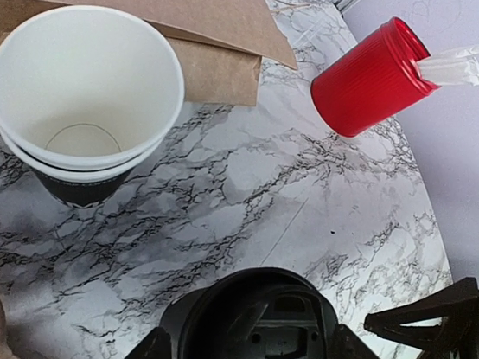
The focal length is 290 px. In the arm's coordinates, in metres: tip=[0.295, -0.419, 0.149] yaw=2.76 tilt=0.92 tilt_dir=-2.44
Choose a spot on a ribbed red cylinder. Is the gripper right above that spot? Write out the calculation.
Ribbed red cylinder: pixel (375, 81)
Going straight down, the gripper lands at: (227, 335)
Offset right in the picture ≈ 0.202 m
Offset up in the picture ≈ 0.241 m
Picture right, in the arm's axes = (cos(yaw), sin(yaw)) = (cos(2.76), sin(2.76)) = (-0.928, 0.372)
Picture up, in the arm's axes = (-sin(yaw), cos(yaw)) = (-0.372, -0.928)
Move = offset right · picture right + offset up · picture up = 0.202 · (-0.928, 0.372) + 0.241 · (-0.372, -0.928) = (-0.277, -0.149) m
Target = tip + move = (0.295, -0.419) + (-0.277, -0.149) = (0.018, -0.568) m
Distance to move = √((-0.277)² + (-0.149)²) = 0.315 m
Lined up (within 0.02 m)? 0.315 ≥ 0.02, so no
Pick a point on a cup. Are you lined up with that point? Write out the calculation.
Cup: pixel (87, 83)
Going straight down, the gripper lands at: (227, 335)
Offset right in the picture ≈ -0.076 m
Offset up in the picture ≈ 0.133 m
Picture right, in the arm's axes = (cos(yaw), sin(yaw)) = (cos(2.76), sin(2.76)) = (-0.928, 0.372)
Picture up, in the arm's axes = (-sin(yaw), cos(yaw)) = (-0.372, -0.928)
Move = offset right · picture right + offset up · picture up = -0.076 · (-0.928, 0.372) + 0.133 · (-0.372, -0.928) = (0.021, -0.152) m
Target = tip + move = (0.295, -0.419) + (0.021, -0.152) = (0.316, -0.571) m
Distance to move = √(0.021² + (-0.152)²) = 0.153 m
Lined up (within 0.02 m)? 0.153 ≥ 0.02, so no
